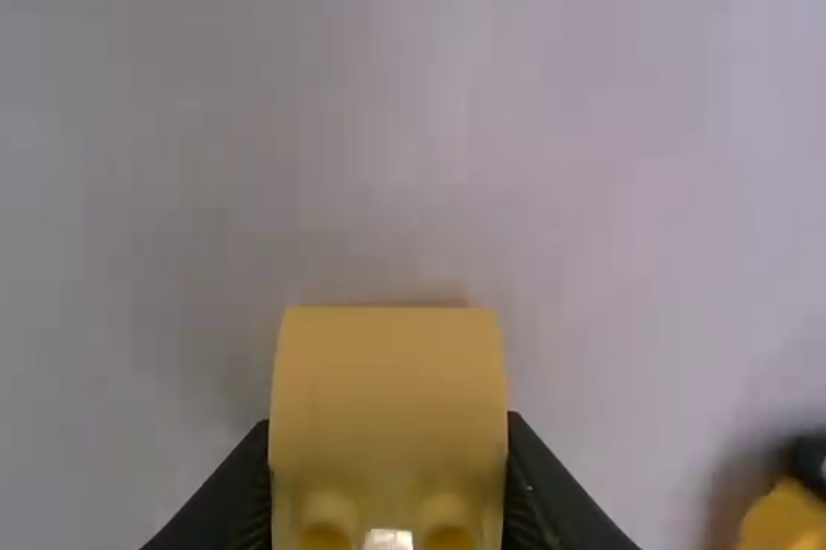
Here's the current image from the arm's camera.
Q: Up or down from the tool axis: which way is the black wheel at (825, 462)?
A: down
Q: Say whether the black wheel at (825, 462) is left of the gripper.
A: nope
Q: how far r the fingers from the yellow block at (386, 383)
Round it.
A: 2cm
